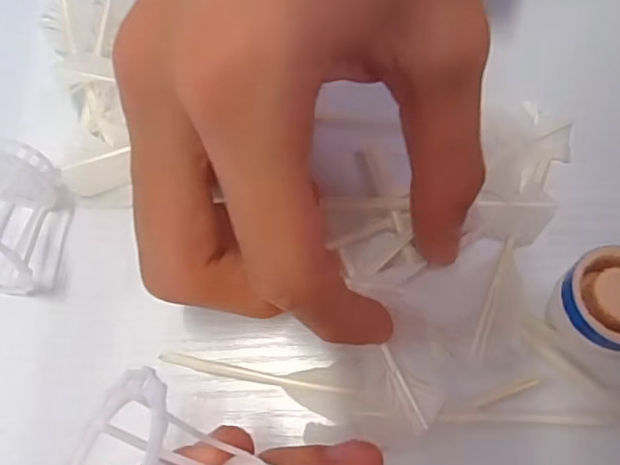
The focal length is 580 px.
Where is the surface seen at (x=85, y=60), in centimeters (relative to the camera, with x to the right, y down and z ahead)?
(-7.4, -5.7, 19.2)

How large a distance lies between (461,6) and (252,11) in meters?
0.048

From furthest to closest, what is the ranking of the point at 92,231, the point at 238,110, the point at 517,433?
the point at 92,231 → the point at 517,433 → the point at 238,110

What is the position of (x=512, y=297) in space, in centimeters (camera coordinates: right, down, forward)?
(5.9, 1.9, 16.9)

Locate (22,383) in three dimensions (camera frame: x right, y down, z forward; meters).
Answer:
(-0.085, 0.045, 0.169)

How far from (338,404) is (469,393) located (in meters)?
0.037

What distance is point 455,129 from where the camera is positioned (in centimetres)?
14.0

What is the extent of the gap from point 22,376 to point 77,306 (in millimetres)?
25

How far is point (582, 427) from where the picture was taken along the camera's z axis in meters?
0.156

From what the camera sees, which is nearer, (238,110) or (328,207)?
(238,110)

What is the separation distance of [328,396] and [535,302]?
0.218ft

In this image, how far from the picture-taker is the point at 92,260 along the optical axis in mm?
182

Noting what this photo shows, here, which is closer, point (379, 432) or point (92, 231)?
point (379, 432)

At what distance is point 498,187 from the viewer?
0.174 meters

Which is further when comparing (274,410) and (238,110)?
(274,410)

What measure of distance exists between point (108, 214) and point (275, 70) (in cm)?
10.2

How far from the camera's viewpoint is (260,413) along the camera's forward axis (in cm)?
16.7

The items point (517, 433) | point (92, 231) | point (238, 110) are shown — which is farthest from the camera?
point (92, 231)

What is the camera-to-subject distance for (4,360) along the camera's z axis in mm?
172

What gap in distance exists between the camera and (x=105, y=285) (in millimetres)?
179

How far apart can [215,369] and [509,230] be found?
0.096m

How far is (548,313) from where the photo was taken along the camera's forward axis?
6.62 inches

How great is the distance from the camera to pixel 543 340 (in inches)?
6.43
